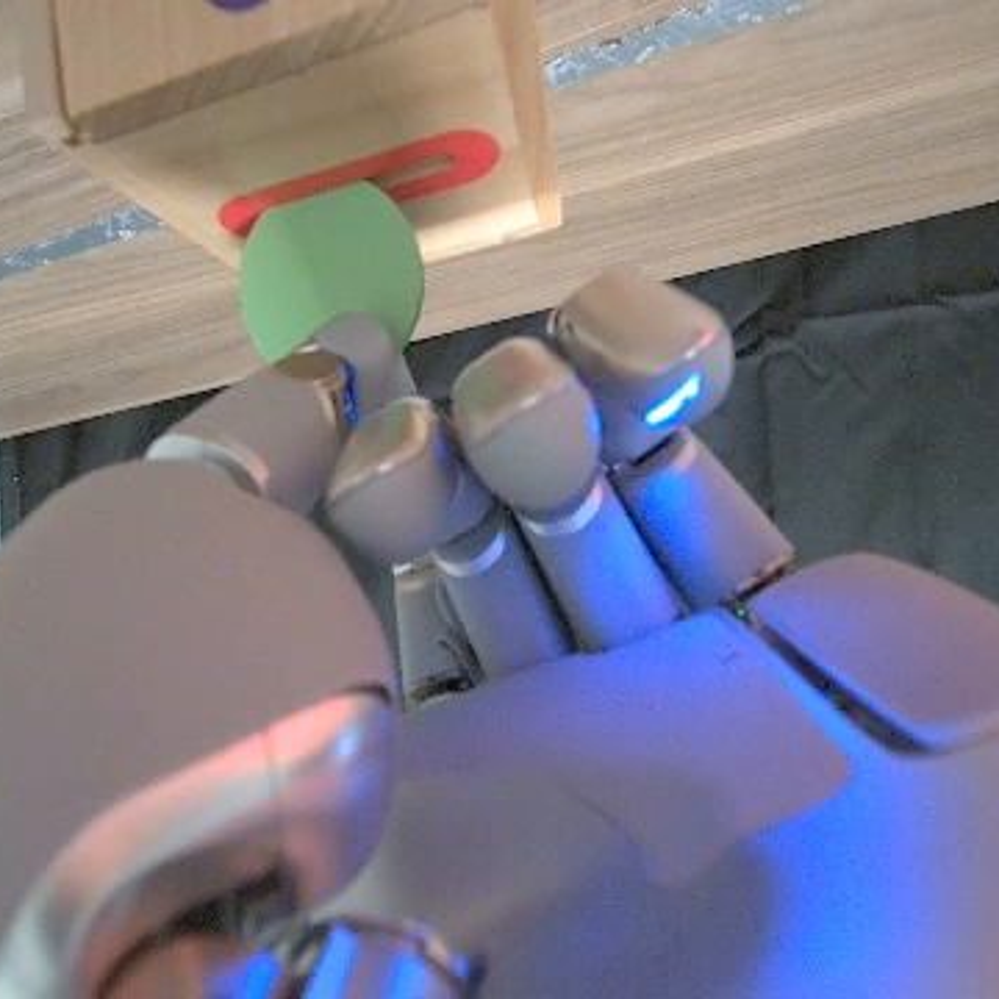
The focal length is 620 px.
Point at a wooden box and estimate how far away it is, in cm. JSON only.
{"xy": [309, 104], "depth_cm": 11.5}
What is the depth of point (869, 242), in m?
0.470
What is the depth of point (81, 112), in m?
0.110
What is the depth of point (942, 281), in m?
0.464
